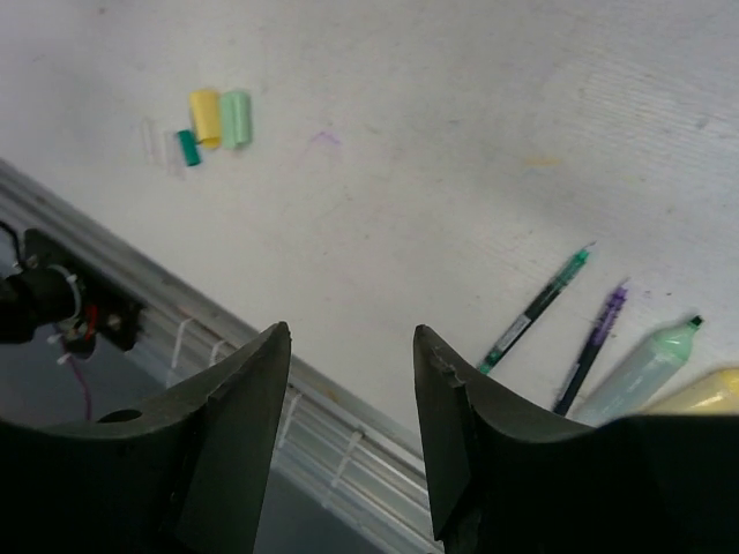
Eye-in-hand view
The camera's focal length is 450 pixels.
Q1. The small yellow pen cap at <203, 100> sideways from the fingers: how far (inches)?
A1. 5.2 to the left

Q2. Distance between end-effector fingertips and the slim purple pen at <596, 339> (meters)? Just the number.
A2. 0.209

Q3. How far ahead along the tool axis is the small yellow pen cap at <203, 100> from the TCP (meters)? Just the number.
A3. 0.268

